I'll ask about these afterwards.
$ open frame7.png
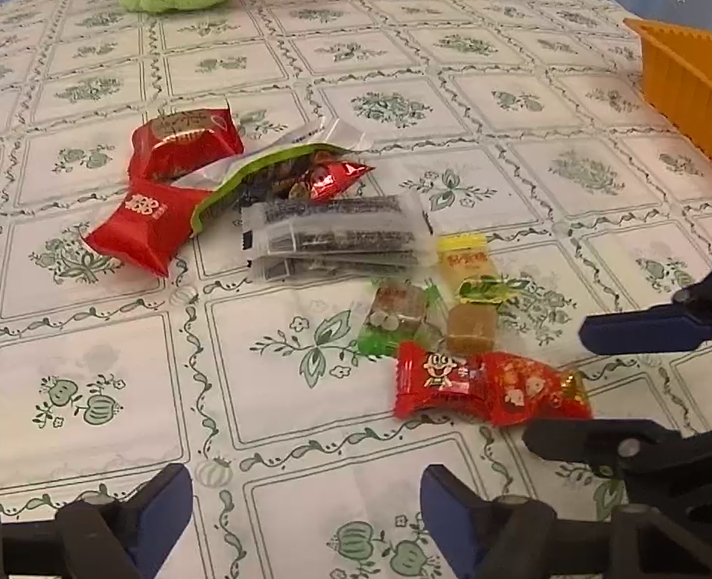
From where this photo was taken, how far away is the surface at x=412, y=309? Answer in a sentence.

Along the camera's viewing axis, the surface at x=412, y=309 is 22.8 cm out.

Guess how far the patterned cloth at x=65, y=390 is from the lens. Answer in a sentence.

The distance between the lens and the patterned cloth at x=65, y=390 is 20.5 cm.

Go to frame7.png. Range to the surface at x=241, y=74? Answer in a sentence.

From where the picture was taken, the surface at x=241, y=74 is about 37.9 cm away.

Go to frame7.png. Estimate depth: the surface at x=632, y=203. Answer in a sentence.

The distance from the camera to the surface at x=632, y=203 comes out to 31.9 cm.

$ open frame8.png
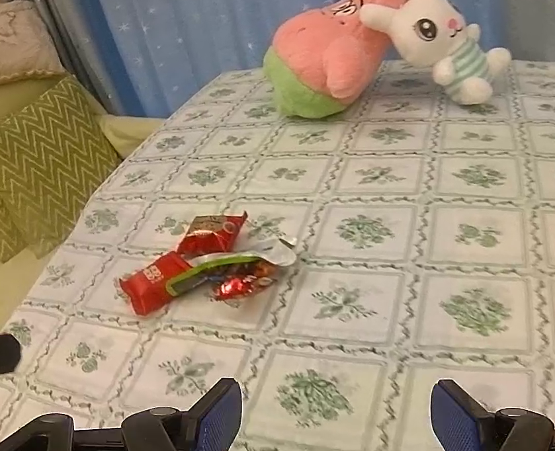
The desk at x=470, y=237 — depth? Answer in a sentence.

The z-distance from the camera to the desk at x=470, y=237 is 40.2 cm.

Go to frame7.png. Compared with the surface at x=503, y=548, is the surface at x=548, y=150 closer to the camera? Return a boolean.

False

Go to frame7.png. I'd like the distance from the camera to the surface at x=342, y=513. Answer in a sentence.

The estimated depth of the surface at x=342, y=513 from the camera is 18.4 cm.

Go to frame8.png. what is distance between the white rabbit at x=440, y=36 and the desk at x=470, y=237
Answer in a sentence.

The distance of the white rabbit at x=440, y=36 from the desk at x=470, y=237 is about 28.9 cm.

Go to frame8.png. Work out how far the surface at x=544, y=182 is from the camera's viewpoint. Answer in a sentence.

The distance between the lens and the surface at x=544, y=182 is 43.2 cm.

